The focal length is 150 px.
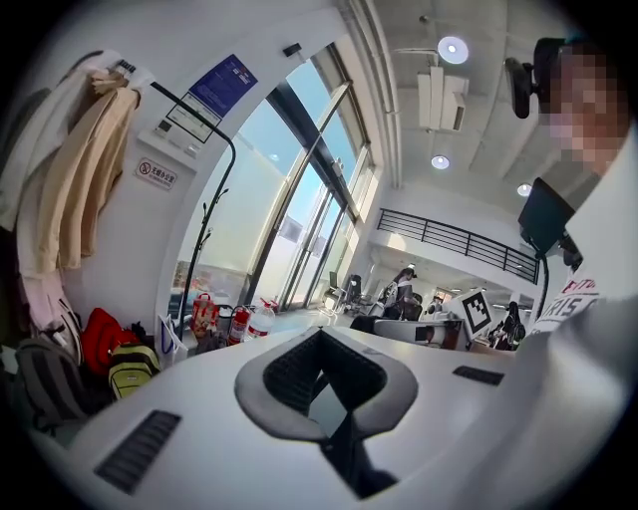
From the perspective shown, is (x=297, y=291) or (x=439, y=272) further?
(x=439, y=272)

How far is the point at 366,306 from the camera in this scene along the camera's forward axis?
166.89 inches

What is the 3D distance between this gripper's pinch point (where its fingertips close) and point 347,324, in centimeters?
348.4

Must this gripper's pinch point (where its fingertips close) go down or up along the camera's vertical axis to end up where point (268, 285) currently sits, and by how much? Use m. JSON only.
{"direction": "down", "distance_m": 0.412}

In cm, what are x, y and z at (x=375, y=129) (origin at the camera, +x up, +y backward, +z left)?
(322.2, -310.8, -140.7)

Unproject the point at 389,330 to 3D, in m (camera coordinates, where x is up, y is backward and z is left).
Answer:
(-0.109, -0.192, -0.098)

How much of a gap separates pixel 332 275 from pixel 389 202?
341.7cm

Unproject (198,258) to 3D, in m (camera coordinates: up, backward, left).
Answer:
(-0.038, -1.208, 1.160)

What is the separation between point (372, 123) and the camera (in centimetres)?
293.9

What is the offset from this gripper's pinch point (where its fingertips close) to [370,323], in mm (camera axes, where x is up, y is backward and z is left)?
(-49, -96, -66)

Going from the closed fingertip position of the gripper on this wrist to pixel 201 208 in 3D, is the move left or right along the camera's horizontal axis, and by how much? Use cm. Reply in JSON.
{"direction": "left", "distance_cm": 108.3}

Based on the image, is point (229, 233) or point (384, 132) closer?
point (229, 233)

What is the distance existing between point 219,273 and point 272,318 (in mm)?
766

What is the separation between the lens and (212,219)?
1.25 metres

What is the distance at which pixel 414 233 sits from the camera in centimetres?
451.7

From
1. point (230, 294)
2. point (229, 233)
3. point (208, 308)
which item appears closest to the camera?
point (208, 308)

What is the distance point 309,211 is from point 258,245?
1073 mm

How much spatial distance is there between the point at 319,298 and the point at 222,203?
3.07 meters

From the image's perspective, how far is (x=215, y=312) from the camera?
46.48 inches

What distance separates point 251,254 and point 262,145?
128.7 cm

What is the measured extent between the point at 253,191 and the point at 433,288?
657.9cm

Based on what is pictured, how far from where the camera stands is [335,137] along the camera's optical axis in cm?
246.3

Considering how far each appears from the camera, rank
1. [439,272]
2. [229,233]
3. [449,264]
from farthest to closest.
[439,272] > [449,264] > [229,233]

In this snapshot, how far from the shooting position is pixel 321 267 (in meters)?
3.29

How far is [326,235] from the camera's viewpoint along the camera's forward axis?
3.15 metres

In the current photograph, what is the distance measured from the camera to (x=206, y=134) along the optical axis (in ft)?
2.22
